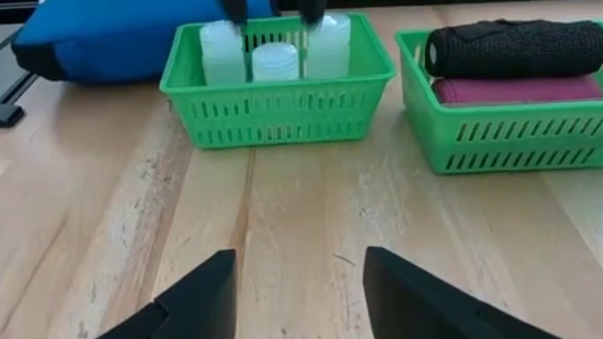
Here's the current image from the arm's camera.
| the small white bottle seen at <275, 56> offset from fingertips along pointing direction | 8 inches |
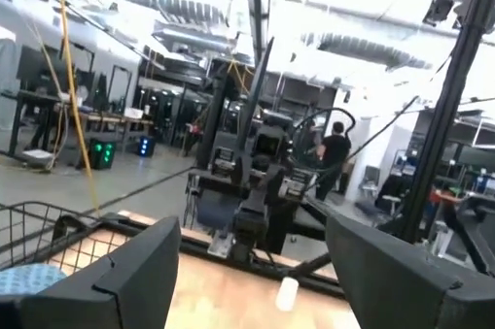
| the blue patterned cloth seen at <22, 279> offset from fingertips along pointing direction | 10 inches |
